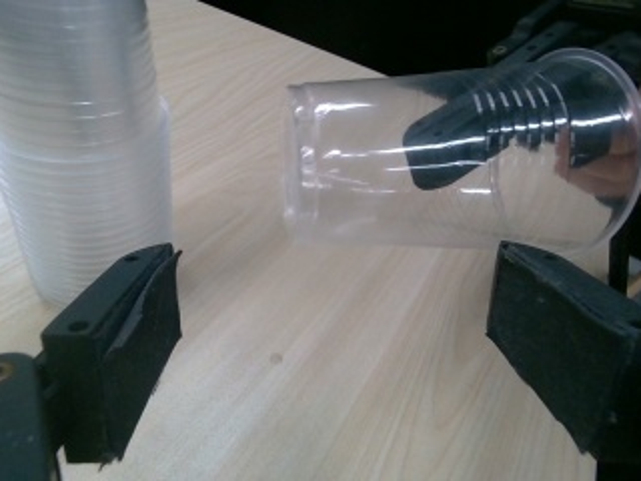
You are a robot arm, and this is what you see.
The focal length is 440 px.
- Compare the depth of the spot at [457, 163] and the spot at [311, 429]. Which is farther?
[A] the spot at [457, 163] [B] the spot at [311, 429]
- [B]
- what is distance of the spot at [547, 207] to the camera
[A] 0.084 metres [B] 0.054 metres [C] 0.133 metres
- [C]
- Where along the depth axis is the spot at [39, 31], counting from the camera?
[A] 0.077 metres [B] 0.125 metres
- [B]
- What depth would a depth sensor at the camera report for the spot at [239, 145]?
[A] 0.665 metres [B] 0.180 metres [C] 0.346 metres [D] 0.094 metres
- [C]
